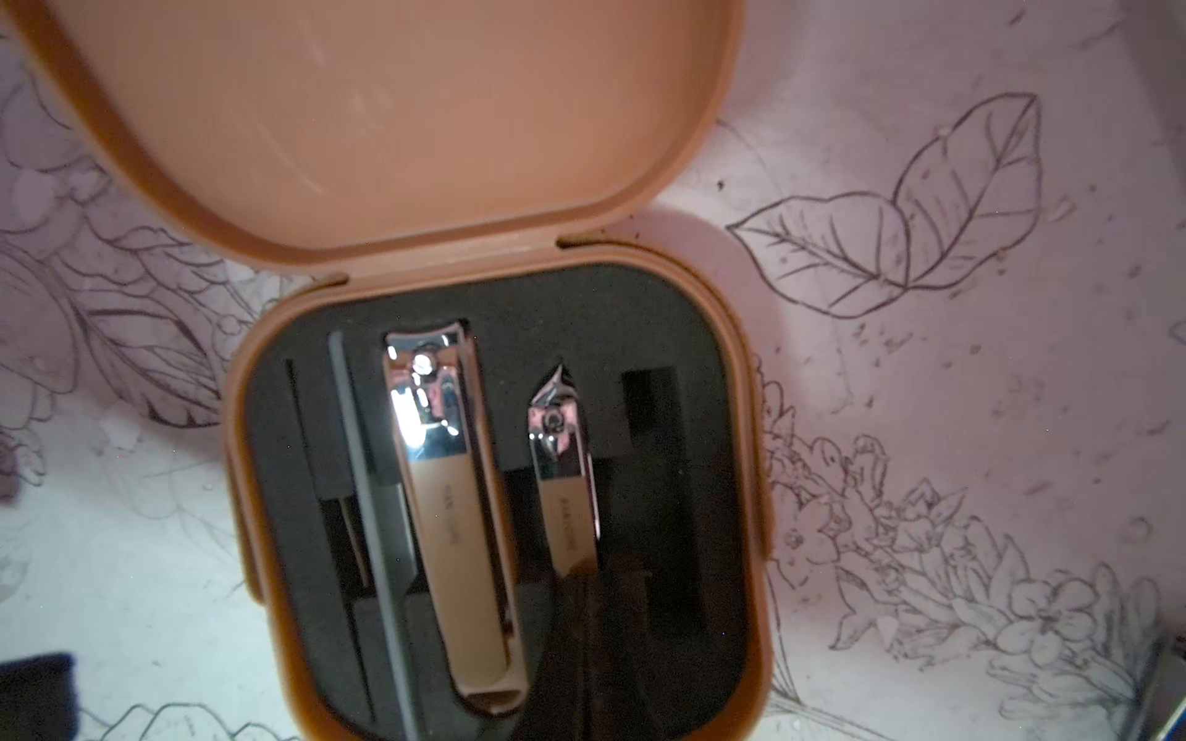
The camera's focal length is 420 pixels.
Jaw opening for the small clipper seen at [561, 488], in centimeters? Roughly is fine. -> Maybe 1 cm.
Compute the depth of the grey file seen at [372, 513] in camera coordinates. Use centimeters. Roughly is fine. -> About 9 cm.
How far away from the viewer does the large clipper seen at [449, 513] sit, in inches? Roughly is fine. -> Estimated at 3 in.
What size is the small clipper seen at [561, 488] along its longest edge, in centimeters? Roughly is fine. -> I'd put the small clipper seen at [561, 488] at 4 cm.
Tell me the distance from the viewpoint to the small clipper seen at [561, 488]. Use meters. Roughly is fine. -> That's 0.09 m.
